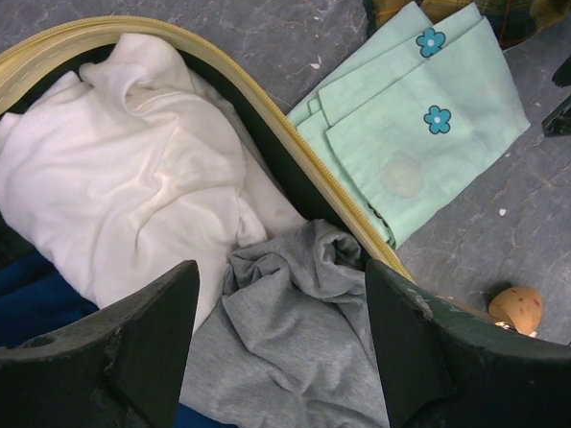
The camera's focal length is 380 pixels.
[request] On which side of the mint garment located at (435, 130) do the gripper's jaws appear in the photo, left or right?
[reply] left
[request] Pick the one farther from the gripper's fingertips: the white garment located at (123, 175) or the plaid shirt located at (517, 12)?
[reply] the plaid shirt
[request] Tell me: is the white garment located at (123, 175) closer to or farther from the camera than the mint garment located at (435, 130)?
[reply] closer
[request] Which way does the plaid shirt located at (517, 12) have to go in the picture to reach the mint garment located at (435, 130)? Up or down?
[reply] down
